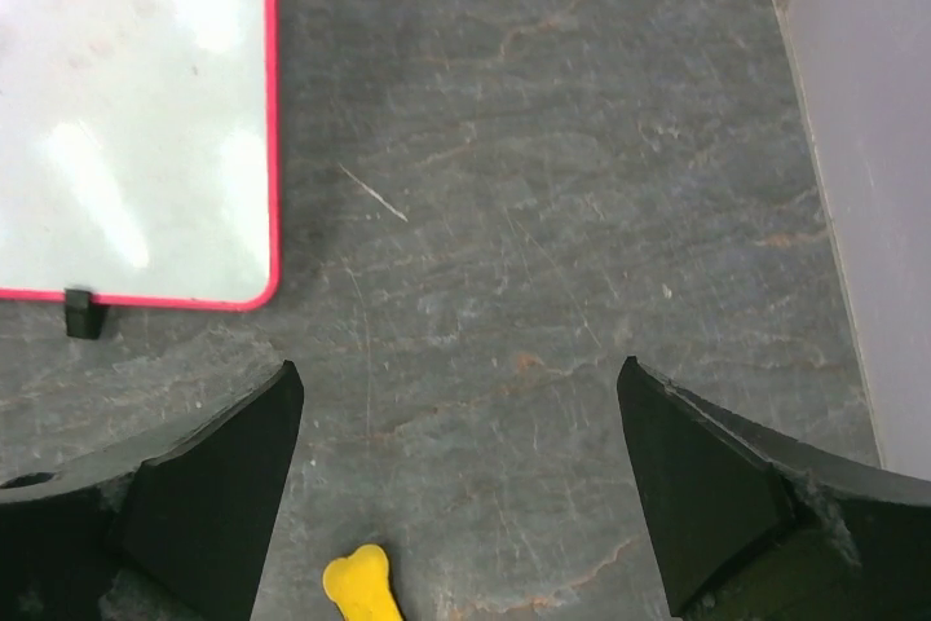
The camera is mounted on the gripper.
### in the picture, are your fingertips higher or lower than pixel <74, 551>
In the picture, the fingertips appear higher than pixel <74, 551>.

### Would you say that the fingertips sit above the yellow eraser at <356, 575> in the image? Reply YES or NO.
YES.

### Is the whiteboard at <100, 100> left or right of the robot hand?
I'd say left.

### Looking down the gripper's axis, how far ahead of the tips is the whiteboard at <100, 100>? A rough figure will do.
19 cm along the approach axis.

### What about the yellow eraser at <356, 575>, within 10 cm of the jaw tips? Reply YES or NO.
NO

